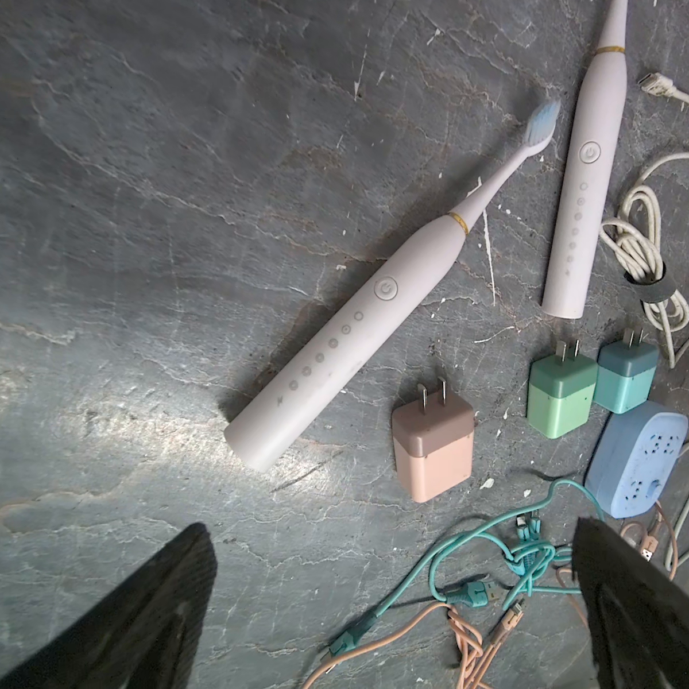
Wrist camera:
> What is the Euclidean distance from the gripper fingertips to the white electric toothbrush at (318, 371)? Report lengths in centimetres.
Roughly 8.0 cm.
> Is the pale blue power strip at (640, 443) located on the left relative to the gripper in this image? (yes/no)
No.
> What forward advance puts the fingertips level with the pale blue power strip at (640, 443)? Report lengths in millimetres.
It's 183 mm.
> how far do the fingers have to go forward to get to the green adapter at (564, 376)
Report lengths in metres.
About 0.146 m along the axis.
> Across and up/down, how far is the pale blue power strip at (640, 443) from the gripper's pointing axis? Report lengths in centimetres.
Go 20.3 cm to the right and 13.5 cm down.
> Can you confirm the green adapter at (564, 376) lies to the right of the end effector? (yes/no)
Yes.
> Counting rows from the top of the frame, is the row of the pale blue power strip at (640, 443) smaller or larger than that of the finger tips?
The row number is smaller for the pale blue power strip at (640, 443).
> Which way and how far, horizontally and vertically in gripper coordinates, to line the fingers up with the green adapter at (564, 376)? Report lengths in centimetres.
To center the green adapter at (564, 376) on the tool axis, the gripper moves 10.8 cm to the right and 4.9 cm down.
